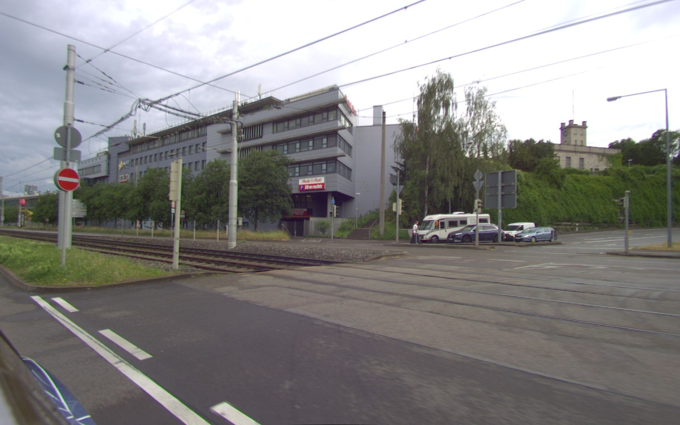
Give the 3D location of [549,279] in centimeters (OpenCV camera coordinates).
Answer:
(589, 181, 972)

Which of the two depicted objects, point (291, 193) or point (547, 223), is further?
point (547, 223)

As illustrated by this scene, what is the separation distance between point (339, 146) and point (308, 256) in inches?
1360

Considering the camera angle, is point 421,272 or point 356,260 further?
point 356,260

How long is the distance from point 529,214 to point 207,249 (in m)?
41.2

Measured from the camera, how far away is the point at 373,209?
187 ft

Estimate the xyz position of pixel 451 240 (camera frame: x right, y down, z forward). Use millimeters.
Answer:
(9847, 2405, 29962)

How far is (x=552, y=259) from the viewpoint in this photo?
641 inches

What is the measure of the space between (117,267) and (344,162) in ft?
143

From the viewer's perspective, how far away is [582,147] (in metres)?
68.8

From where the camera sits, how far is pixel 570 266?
12.8 m

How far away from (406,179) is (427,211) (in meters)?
6.68

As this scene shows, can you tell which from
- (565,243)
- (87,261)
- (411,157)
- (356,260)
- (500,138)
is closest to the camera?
(87,261)

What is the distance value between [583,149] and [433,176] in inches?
1900

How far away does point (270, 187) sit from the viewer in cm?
4018

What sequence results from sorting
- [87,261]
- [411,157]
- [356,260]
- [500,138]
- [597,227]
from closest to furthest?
[87,261] < [356,260] < [500,138] < [411,157] < [597,227]

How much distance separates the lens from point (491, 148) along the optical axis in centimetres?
4113

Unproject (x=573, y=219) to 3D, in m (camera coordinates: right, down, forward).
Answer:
(33.69, 1.16, 49.91)

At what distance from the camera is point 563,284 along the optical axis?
8.65 m

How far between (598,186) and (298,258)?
193ft

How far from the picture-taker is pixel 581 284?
8.66 metres

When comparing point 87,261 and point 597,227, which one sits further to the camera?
point 597,227

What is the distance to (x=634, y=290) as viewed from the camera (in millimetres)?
7872
